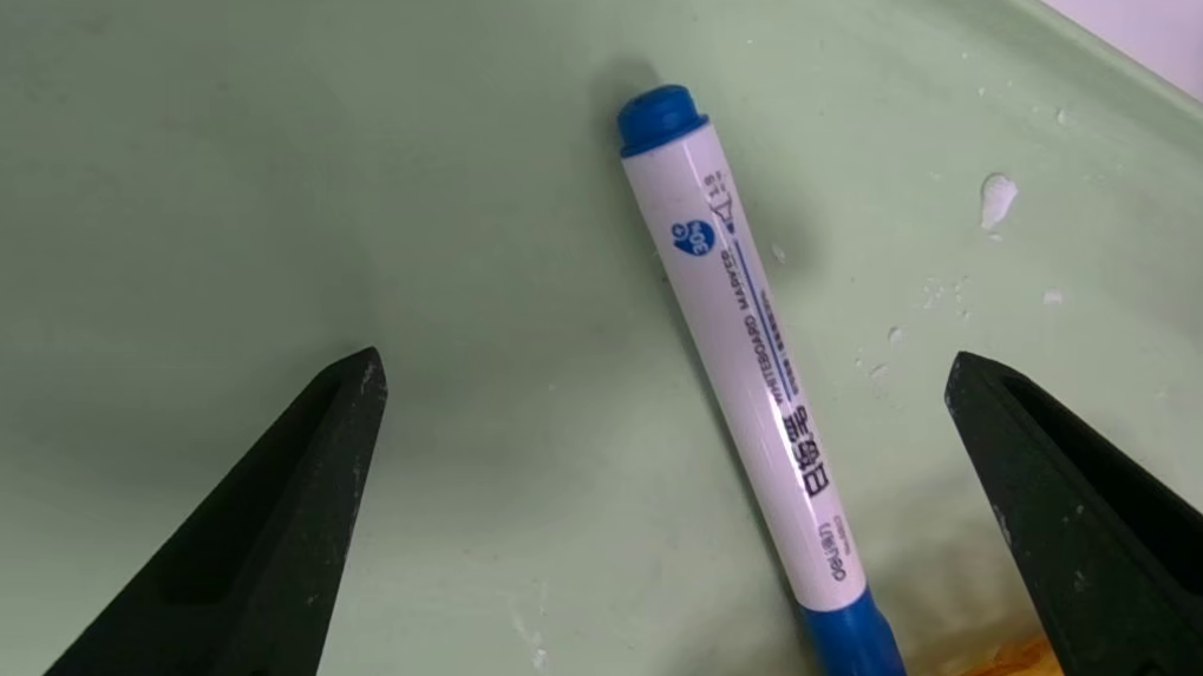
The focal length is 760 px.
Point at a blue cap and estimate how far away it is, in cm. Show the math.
Location: (660, 116)
Endpoints: (619, 134), (693, 101)
Size in pixels = sqrt((693 - 619)^2 + (134 - 101)^2) = 81 px
Actual size ≈ 1.3 cm
Distance from the camera = focal length * actual size / size in pixels = 760 * 1.3 / 81 = 12.2 cm
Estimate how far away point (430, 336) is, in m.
0.133
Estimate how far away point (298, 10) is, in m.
0.114
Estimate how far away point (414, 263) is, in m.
0.129
